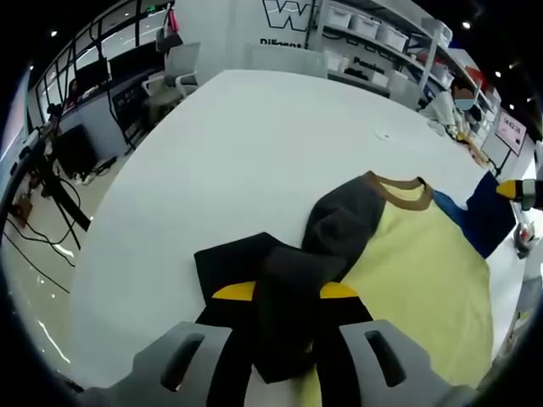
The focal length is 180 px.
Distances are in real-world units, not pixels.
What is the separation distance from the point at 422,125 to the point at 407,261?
0.790 meters

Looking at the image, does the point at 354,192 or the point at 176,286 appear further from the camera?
the point at 354,192

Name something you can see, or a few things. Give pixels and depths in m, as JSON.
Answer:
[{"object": "white table", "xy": [246, 143], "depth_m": 0.243}]

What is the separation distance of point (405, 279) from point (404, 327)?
4.9 centimetres

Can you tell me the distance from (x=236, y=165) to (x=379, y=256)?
185 millimetres

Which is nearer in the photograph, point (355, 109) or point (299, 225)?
point (299, 225)

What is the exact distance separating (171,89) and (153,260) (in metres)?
1.977

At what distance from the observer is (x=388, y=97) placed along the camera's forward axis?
5.260 feet

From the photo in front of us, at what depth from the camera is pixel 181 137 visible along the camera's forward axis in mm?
245

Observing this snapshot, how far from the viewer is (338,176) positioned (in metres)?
0.219

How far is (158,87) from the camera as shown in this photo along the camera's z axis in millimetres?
1269

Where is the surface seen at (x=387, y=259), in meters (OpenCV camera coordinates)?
(0.106, 0.053, 0.143)

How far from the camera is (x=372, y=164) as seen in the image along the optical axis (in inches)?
9.88

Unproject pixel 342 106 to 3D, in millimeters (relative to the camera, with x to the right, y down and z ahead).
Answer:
(184, -270, 425)

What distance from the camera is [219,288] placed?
10.8cm

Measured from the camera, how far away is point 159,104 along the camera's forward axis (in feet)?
3.791

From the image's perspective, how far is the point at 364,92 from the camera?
0.674 metres
